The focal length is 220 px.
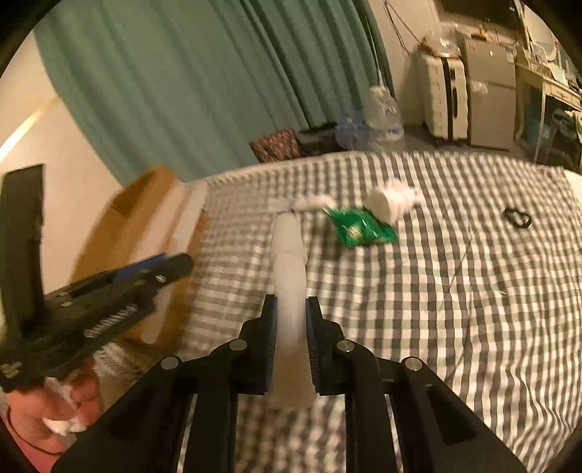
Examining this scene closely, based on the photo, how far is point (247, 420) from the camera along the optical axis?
0.176 m

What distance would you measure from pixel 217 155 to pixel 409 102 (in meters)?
1.452

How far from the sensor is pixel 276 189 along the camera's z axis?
38.6 cm

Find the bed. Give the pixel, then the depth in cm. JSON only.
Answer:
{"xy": [455, 309], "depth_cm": 17.0}

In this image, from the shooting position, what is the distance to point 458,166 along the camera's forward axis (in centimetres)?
25.9

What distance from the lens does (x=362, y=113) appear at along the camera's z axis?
1.310 m

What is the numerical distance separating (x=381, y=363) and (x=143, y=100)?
1.066m

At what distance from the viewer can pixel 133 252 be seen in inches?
9.41

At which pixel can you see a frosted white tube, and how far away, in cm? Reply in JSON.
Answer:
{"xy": [289, 276], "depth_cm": 12.8}

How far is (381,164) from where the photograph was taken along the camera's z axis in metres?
0.327

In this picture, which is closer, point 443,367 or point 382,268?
point 443,367

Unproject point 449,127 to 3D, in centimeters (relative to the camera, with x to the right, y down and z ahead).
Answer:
(101.6, -74.5, 102.4)

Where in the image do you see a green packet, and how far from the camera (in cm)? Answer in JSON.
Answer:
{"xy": [360, 227], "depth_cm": 25.9}

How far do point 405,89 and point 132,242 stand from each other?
185.2cm

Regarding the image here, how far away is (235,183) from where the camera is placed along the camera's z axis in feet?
1.451

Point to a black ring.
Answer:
(517, 217)

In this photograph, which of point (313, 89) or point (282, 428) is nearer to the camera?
point (282, 428)

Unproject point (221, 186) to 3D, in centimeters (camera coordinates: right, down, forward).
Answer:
(-15.1, -12.5, 45.9)

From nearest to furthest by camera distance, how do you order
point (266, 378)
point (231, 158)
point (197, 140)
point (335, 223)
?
point (266, 378), point (335, 223), point (197, 140), point (231, 158)

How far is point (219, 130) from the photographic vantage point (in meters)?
1.048

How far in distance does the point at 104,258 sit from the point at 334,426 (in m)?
0.491
